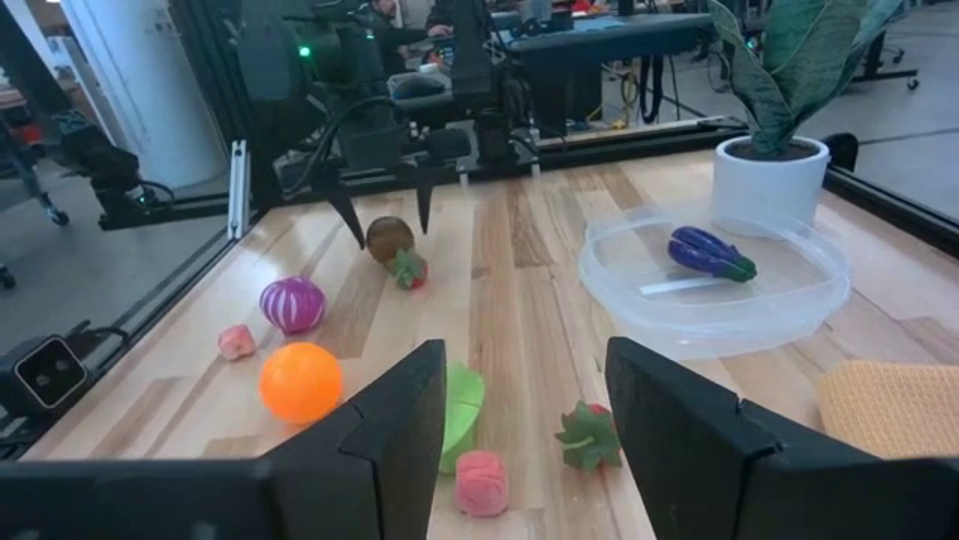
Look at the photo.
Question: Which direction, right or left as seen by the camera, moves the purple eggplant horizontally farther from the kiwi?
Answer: right

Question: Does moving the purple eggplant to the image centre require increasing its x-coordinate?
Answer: no

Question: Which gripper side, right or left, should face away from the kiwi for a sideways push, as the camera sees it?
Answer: right

